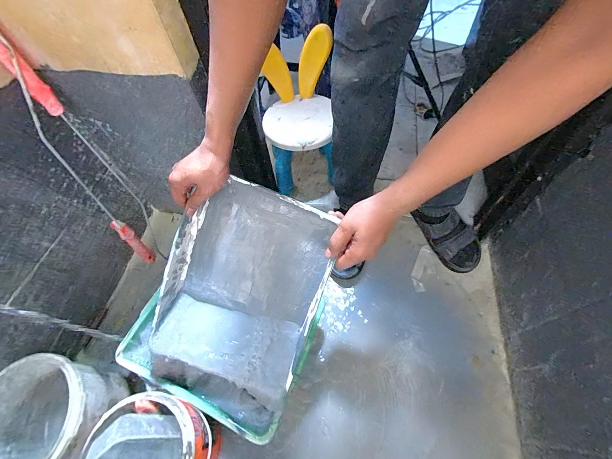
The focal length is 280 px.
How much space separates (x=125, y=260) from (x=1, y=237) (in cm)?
30.8

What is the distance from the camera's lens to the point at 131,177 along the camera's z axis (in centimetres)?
78.9

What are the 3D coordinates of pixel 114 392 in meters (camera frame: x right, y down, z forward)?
(-0.418, 0.357, 0.608)

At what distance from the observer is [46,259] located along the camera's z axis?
62.5 centimetres

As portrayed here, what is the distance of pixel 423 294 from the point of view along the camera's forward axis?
74.4 centimetres

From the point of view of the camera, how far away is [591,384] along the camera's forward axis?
0.43 m

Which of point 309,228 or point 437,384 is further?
point 437,384

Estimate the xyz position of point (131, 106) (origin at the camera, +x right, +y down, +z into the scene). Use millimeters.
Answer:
(-355, -249, 565)

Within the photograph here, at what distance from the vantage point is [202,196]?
469 millimetres

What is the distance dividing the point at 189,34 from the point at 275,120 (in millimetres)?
367

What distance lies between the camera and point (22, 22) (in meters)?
0.46

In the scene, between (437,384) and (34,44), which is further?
(437,384)

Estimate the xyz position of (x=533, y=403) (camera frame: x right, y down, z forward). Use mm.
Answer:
(444, 340, 542)

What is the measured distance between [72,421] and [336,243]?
1.810 feet

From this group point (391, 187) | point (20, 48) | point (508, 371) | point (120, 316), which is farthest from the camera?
point (120, 316)

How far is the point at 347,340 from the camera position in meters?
0.70

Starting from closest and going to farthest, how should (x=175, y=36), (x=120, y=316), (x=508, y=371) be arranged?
(x=175, y=36)
(x=508, y=371)
(x=120, y=316)

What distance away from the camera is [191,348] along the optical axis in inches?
21.14

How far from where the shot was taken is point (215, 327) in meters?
0.56

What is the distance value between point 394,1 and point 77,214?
31.46 inches

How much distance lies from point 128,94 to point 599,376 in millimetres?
935

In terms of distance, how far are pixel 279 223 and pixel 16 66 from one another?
1.774 ft
